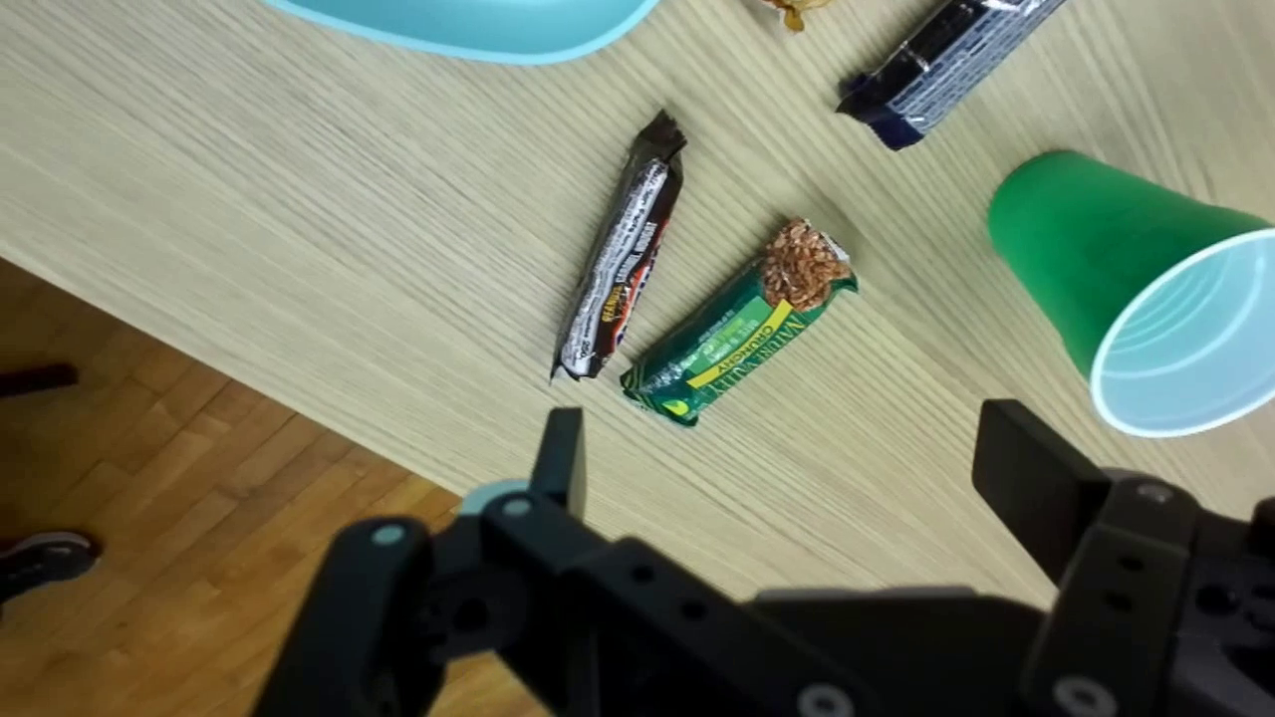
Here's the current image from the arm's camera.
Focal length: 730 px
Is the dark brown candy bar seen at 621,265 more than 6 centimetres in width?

no

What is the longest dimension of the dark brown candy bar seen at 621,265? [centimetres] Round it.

About 13 centimetres, I think.

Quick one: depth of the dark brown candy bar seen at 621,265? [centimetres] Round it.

Maybe 32 centimetres.

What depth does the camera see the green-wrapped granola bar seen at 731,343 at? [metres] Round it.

Around 0.36 metres.

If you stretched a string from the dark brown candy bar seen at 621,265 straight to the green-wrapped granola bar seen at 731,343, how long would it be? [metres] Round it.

My estimate is 0.07 metres.

